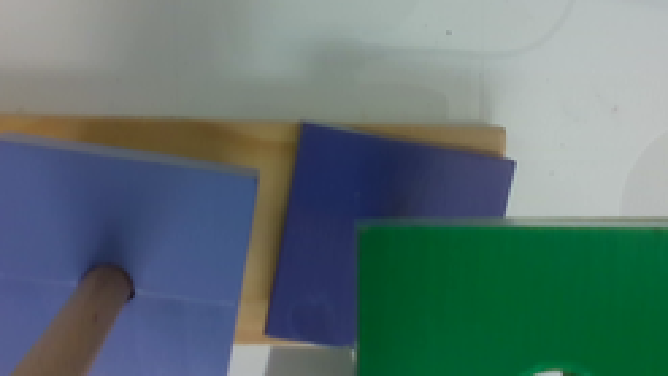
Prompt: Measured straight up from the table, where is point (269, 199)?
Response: 1.9 centimetres

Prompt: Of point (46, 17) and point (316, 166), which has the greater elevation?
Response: point (316, 166)

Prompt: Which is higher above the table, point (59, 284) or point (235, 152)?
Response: point (59, 284)

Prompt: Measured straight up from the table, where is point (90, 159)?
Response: 8.8 centimetres

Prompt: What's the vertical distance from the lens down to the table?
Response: 32.5 centimetres

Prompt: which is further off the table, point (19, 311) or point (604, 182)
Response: point (19, 311)

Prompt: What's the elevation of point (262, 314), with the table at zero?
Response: 2.1 centimetres

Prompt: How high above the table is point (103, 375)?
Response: 8.0 centimetres

